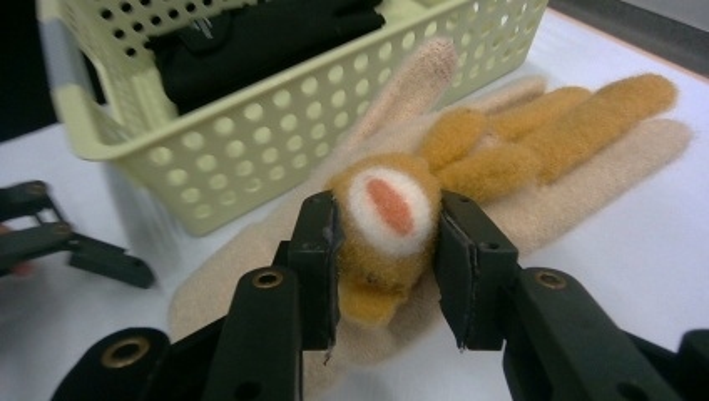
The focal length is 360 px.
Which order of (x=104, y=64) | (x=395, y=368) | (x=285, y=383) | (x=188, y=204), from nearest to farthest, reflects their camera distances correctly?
(x=285, y=383)
(x=395, y=368)
(x=188, y=204)
(x=104, y=64)

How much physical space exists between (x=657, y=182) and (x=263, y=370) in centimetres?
24.8

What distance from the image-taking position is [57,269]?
0.679 ft

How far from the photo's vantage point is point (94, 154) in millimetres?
146

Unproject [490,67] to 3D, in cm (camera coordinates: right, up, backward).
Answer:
(9.5, 9.2, -25.3)

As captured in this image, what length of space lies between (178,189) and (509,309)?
0.158 m

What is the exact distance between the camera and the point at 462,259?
0.073 meters

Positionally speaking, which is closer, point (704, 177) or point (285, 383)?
point (285, 383)

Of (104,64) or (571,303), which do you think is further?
(104,64)

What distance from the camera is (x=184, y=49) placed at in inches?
11.23

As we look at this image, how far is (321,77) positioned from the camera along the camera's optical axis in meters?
0.174

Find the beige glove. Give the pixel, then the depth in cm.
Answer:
(586, 199), 9.3 cm

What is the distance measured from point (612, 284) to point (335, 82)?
0.556 ft

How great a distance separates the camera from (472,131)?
9.6 centimetres

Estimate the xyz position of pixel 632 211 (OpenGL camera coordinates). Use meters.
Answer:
(0.154, -0.006, -0.199)

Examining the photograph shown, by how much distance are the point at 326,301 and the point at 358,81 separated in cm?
14.4

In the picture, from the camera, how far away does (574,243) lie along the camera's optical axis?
191mm

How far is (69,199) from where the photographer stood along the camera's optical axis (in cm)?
23.6
